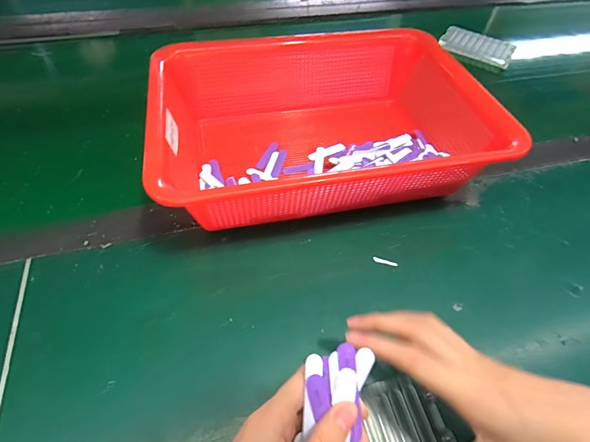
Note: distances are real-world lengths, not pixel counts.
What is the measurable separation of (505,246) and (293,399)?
0.318 m

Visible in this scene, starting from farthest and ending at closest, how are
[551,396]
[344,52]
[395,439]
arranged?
1. [344,52]
2. [395,439]
3. [551,396]

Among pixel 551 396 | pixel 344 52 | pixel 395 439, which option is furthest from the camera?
pixel 344 52

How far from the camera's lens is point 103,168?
1.391ft

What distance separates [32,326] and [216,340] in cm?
16.3

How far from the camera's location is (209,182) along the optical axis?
1.294 feet

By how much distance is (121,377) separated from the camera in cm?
28.2

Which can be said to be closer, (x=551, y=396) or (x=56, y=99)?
(x=551, y=396)

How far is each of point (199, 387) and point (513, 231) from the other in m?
0.369

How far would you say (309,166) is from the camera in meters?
0.420

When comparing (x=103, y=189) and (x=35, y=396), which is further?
(x=103, y=189)

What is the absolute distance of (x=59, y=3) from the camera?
0.882m

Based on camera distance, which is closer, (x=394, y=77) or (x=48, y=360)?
(x=48, y=360)

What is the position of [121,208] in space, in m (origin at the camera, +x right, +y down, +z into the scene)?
(-0.193, -0.014, 0.381)

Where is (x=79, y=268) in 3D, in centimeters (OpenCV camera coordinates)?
(-21.0, 4.7, 33.4)

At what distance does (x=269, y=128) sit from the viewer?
0.509 m

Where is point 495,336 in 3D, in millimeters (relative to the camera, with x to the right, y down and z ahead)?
(187, 108, 319)

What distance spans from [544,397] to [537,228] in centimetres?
26.3

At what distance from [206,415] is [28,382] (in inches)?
5.81

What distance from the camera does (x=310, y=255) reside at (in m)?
0.352

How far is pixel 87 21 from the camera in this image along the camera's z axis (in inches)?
25.53

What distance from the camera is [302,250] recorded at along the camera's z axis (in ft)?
1.160

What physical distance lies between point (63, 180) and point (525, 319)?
0.530 meters
